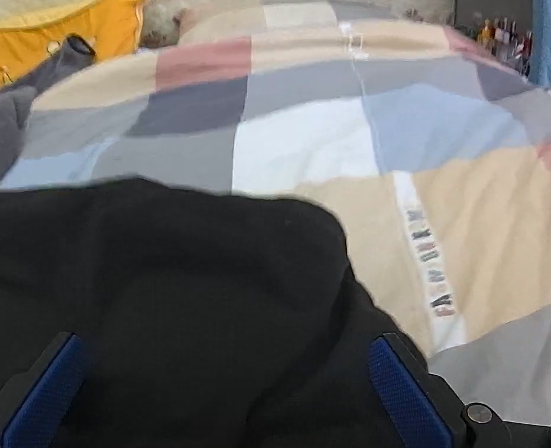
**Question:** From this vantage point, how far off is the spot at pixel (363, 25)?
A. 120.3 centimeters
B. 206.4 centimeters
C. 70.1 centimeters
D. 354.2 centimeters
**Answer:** C. 70.1 centimeters

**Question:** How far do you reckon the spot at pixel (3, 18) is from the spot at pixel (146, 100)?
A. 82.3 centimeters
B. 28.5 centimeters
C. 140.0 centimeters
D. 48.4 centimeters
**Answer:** A. 82.3 centimeters

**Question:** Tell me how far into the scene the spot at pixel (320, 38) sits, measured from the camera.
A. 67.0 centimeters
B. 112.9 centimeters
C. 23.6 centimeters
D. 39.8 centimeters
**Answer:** A. 67.0 centimeters

